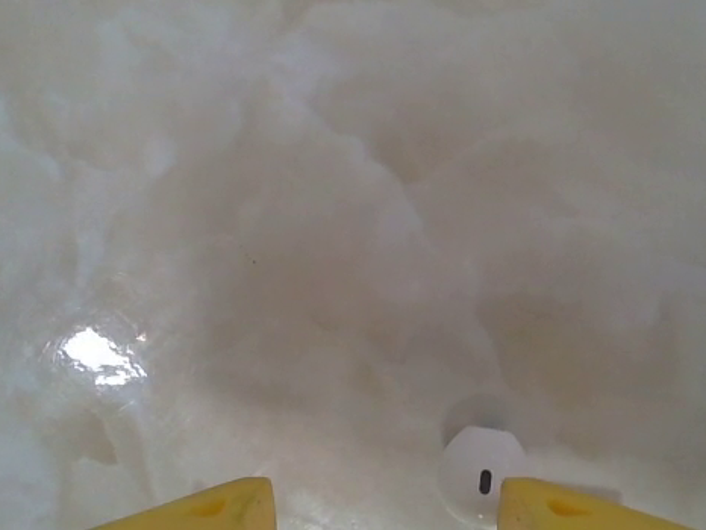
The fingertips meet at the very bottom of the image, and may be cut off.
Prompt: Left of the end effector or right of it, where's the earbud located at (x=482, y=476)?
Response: Right.

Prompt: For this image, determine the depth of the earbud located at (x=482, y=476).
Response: 10.4 cm.

